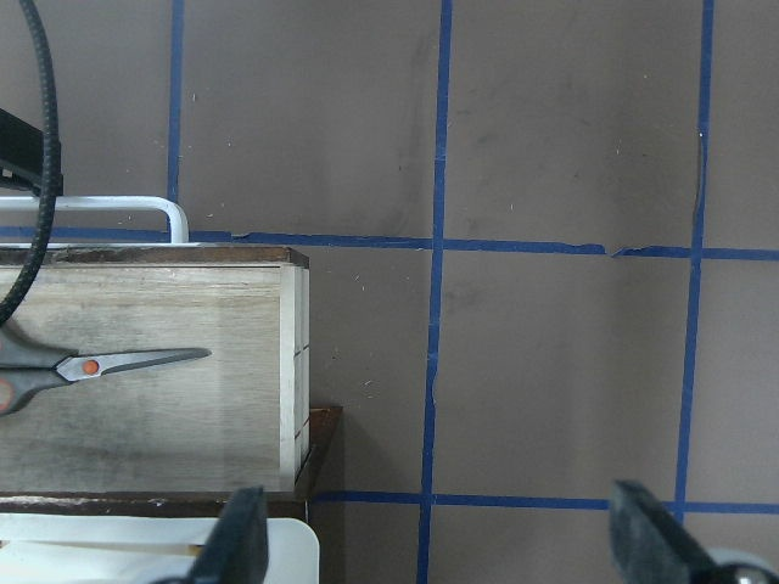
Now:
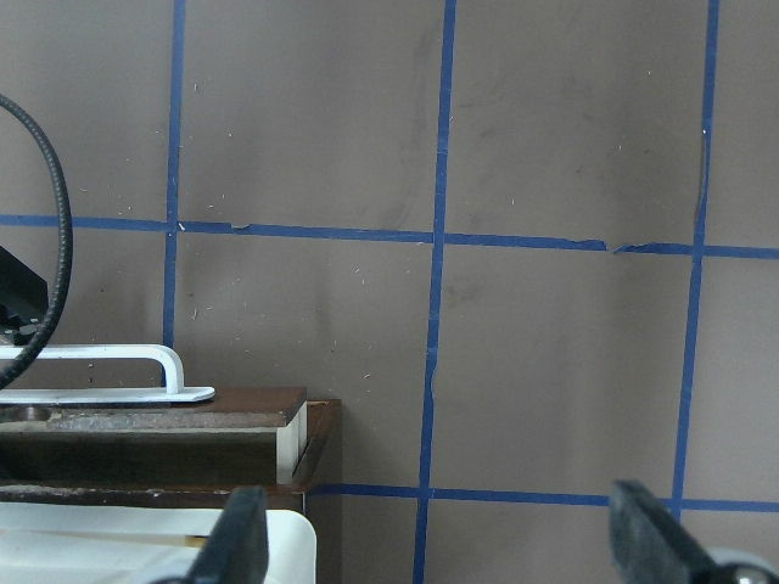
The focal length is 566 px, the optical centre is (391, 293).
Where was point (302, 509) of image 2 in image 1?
[304, 516]
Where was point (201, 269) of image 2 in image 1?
hidden
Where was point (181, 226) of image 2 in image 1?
hidden
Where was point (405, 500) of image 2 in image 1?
[408, 506]
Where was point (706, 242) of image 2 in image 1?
[705, 245]
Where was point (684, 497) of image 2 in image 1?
[687, 499]
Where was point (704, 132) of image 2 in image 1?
[700, 134]
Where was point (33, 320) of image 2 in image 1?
moved
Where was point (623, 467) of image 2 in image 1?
[626, 471]
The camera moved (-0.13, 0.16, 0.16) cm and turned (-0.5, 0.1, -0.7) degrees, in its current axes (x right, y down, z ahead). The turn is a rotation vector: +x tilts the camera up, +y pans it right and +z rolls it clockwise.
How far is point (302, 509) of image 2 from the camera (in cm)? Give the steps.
In image 1: (304, 516)
Lens distortion: small
Corrected for the turn = (304, 516) rotated by (0.5, -0.1, 0.7) degrees = (301, 509)
Disparity in x = 301 - 302 = -1 px, too small to triangulate
Depth by eye ≈ 31.5 cm
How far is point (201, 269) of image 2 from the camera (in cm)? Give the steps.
In image 1: hidden, so can't triangulate
Depth by eye ≈ 51.9 cm
